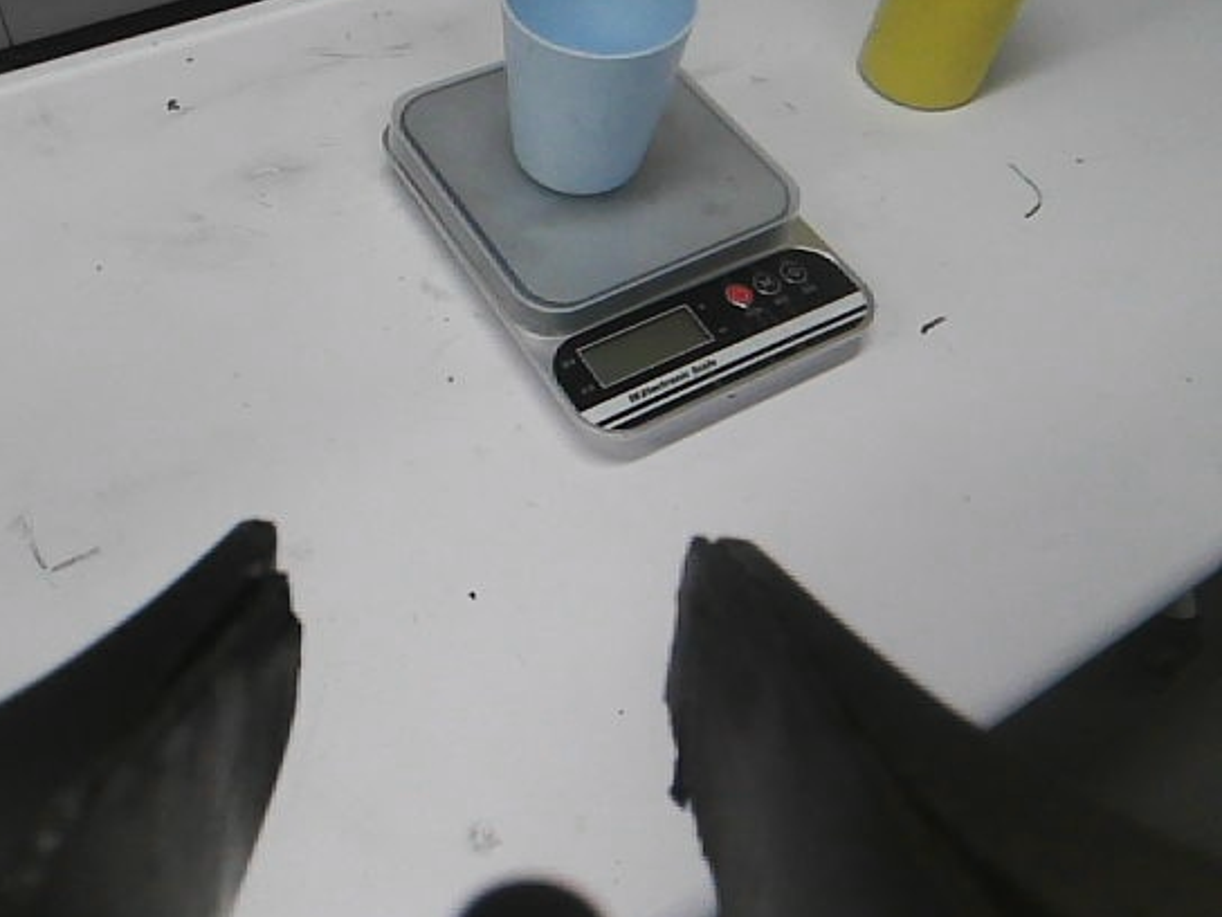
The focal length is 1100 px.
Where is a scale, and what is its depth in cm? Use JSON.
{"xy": [670, 300], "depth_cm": 45.7}
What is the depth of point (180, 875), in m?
0.09
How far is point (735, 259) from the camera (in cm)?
47.1
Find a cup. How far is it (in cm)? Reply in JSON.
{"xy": [600, 10], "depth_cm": 45.5}
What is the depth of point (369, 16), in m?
0.60
